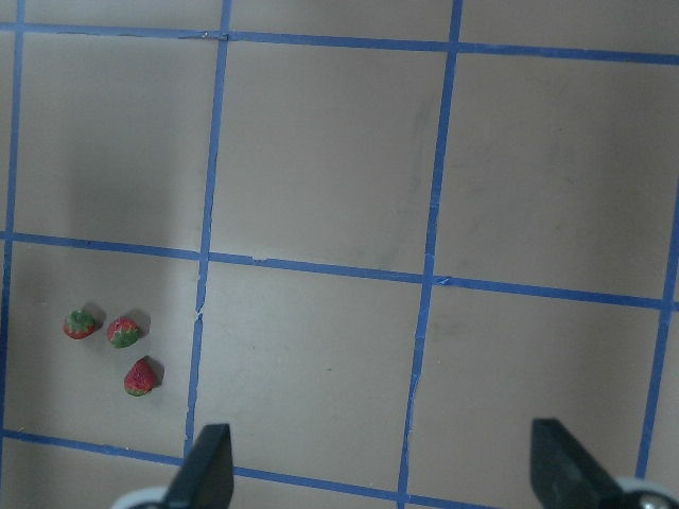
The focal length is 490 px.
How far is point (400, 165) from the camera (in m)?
0.51
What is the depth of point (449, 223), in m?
0.51
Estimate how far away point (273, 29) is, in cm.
51.8
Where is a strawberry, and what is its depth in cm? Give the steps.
Position in the image: (140, 379)
Edge pixels: (132, 367), (146, 392)
Apparent size = sqrt((146 - 132)**2 + (392 - 367)**2) = 29 px
Actual size ~ 3.2 cm
Depth = focal length * actual size / apparent size = 490 * 3.2 / 29 = 54.1 cm
